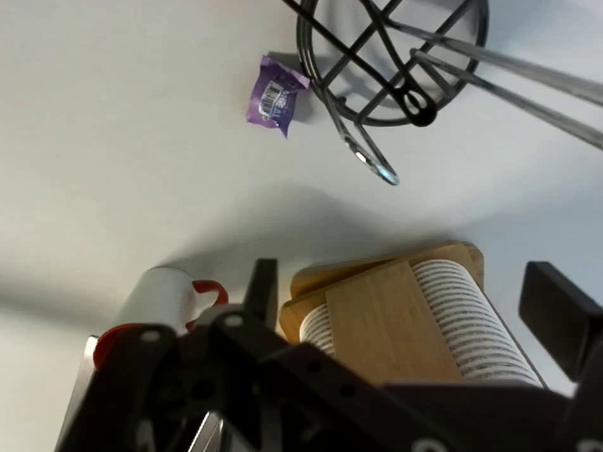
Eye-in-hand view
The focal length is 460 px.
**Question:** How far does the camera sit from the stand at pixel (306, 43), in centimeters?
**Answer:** 41.1cm

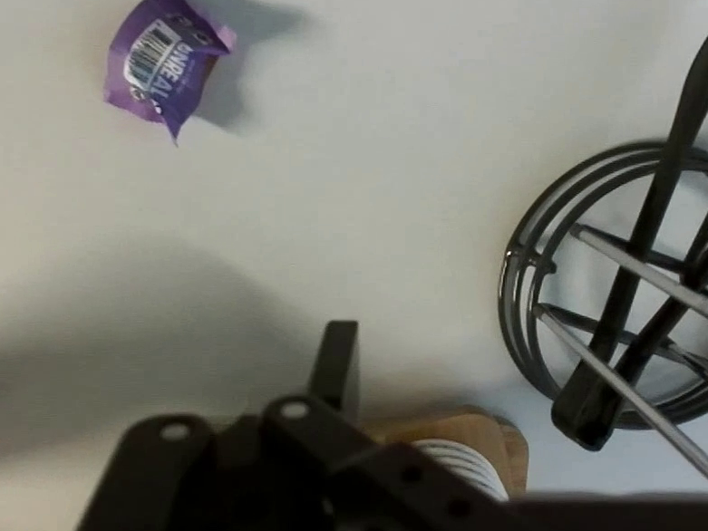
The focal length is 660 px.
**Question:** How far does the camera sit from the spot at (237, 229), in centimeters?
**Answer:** 34.8cm

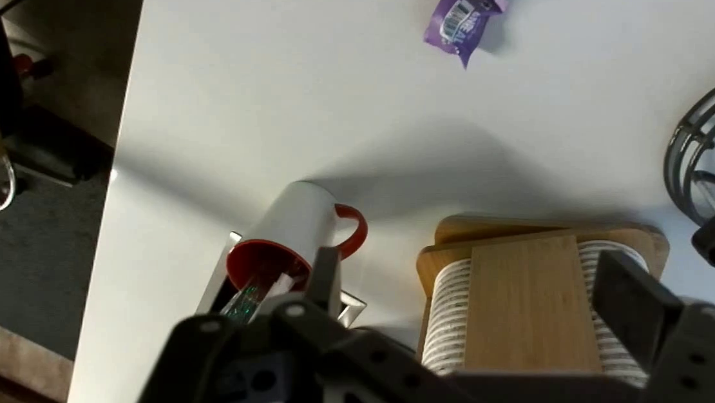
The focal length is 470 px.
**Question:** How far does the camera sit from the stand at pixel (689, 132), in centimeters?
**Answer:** 36.2cm

